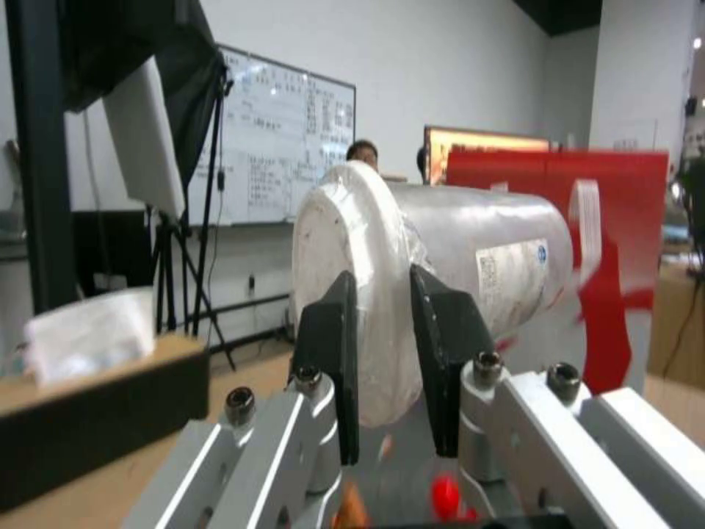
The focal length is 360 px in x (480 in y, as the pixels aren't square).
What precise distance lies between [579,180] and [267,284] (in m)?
2.728

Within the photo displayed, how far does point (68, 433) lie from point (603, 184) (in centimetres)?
69.0

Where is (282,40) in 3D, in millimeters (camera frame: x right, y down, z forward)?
(-532, -1303, 2701)

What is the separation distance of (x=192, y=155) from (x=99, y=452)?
2.907ft

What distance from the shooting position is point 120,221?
2195mm

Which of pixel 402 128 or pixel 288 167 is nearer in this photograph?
pixel 288 167

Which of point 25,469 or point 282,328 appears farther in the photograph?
point 282,328

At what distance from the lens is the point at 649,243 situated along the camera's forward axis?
1.536 ft

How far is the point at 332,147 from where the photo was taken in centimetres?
302.1

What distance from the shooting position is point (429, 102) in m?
3.850

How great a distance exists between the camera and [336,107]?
3004 millimetres

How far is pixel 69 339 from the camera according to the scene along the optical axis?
41.6 cm

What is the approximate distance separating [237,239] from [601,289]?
8.487 ft

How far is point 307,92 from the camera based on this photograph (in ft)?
9.185

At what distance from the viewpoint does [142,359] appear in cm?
46.1

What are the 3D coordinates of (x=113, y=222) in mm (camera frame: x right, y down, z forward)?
(-1488, -216, 2201)

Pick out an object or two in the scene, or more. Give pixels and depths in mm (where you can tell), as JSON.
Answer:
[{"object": "takeout bag", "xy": [625, 221], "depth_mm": 473}, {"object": "cup", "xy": [440, 249]}]

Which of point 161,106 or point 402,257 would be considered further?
point 161,106
